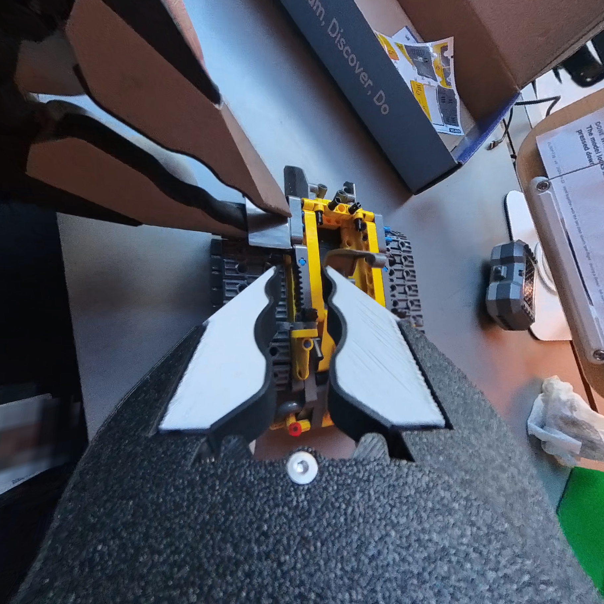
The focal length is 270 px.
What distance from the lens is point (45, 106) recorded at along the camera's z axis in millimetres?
97

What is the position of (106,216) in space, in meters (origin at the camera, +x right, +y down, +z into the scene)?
(-0.087, -0.038, 0.118)

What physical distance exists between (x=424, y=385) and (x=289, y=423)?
9.8 centimetres

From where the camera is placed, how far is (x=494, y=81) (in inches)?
13.89

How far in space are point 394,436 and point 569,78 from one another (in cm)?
106.5

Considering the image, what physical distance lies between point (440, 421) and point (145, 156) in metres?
0.14

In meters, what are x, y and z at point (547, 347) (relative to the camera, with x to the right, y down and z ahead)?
(0.348, 0.064, 0.377)

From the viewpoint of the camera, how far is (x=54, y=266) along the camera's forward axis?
0.509 feet

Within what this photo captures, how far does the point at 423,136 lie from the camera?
25.2 centimetres

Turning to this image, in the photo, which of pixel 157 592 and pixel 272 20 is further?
pixel 272 20

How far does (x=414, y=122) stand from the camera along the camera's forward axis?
9.80 inches

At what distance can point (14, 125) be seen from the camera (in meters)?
0.09

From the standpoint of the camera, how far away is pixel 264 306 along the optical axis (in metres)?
0.10

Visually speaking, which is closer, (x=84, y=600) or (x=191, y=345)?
(x=84, y=600)

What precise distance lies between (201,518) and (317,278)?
0.397 feet

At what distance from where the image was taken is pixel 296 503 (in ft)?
0.16

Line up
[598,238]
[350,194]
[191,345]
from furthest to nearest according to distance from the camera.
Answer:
[598,238]
[350,194]
[191,345]

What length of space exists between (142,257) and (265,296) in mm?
114

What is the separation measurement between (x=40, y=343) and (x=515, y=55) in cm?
60.8

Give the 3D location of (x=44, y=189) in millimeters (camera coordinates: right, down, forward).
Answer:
(-101, -44, 104)

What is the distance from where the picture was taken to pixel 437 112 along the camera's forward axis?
34.9 centimetres

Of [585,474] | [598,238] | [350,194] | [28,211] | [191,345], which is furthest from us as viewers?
[585,474]

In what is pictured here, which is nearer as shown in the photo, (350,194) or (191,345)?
(191,345)
